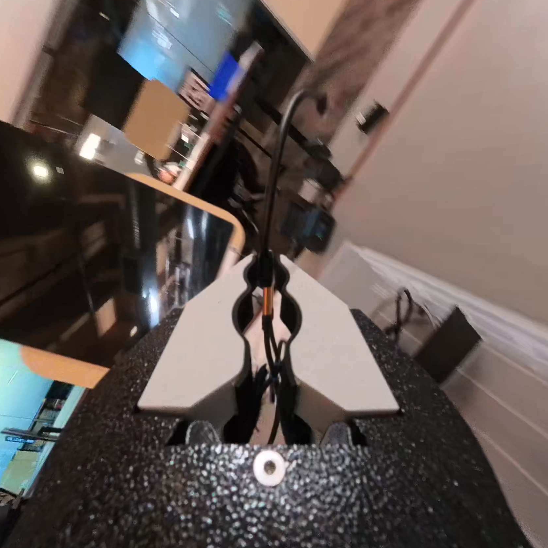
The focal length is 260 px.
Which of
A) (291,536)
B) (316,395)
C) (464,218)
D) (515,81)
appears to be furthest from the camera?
(515,81)

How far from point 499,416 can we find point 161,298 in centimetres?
42.7

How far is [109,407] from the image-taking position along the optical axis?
0.06 metres

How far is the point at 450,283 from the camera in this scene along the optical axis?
32.6 cm

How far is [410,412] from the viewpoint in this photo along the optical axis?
6.3 cm

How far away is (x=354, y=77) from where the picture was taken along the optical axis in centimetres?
244.7

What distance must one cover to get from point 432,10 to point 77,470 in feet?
3.01

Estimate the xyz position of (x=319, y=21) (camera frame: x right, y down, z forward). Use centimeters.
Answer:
(57.1, -322.5, 355.3)

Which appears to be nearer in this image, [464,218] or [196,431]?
[196,431]

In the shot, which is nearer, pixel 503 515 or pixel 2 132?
pixel 503 515

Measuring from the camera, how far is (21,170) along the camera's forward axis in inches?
15.31

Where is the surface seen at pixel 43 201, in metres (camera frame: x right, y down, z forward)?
(-0.344, -0.107, 0.389)

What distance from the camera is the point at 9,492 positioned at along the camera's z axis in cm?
308.3

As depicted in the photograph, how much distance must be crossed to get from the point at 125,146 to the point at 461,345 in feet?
12.96

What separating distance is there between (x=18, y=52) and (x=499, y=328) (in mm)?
4249

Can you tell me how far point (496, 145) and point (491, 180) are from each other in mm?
54

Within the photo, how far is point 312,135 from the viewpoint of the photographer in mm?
2639

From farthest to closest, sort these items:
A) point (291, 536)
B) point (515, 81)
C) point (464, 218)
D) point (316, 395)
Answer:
point (515, 81) → point (464, 218) → point (316, 395) → point (291, 536)

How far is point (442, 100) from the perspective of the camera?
0.47 metres

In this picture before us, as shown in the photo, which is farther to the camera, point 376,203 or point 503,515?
point 376,203

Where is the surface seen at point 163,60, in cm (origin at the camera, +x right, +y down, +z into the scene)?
(-128.3, -245.5, 311.7)

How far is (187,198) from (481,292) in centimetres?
45.1

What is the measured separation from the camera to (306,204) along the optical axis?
26.22 inches
